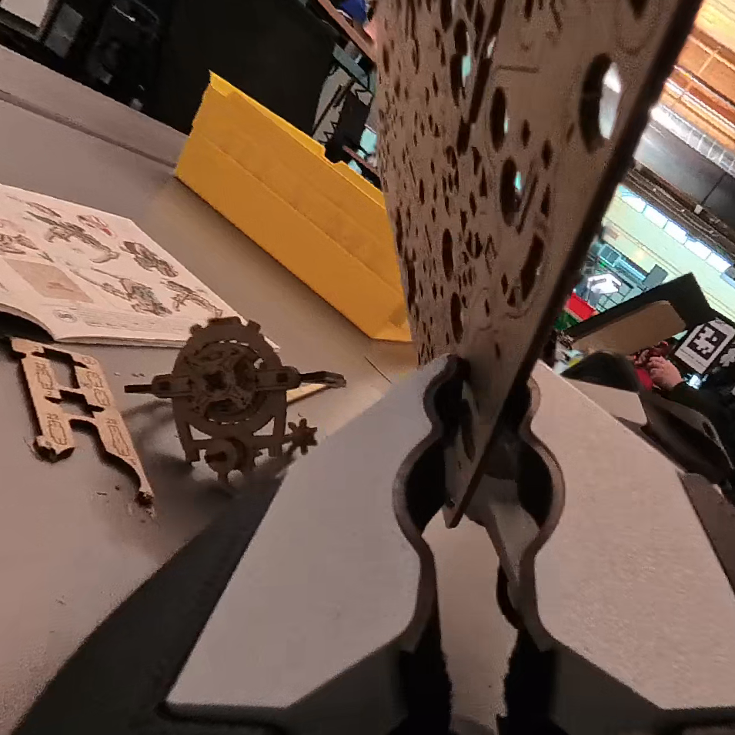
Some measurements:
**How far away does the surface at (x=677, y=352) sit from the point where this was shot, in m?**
I'd say 2.811 m.

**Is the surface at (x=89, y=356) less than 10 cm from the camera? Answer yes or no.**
no

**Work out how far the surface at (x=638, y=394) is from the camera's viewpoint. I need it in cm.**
It's 18.8 cm away.

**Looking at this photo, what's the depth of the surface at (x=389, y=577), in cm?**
I'd say 7.8 cm.

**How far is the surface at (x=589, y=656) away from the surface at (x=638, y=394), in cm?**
I'd say 14.3 cm.

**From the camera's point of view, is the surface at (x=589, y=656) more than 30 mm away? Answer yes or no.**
yes

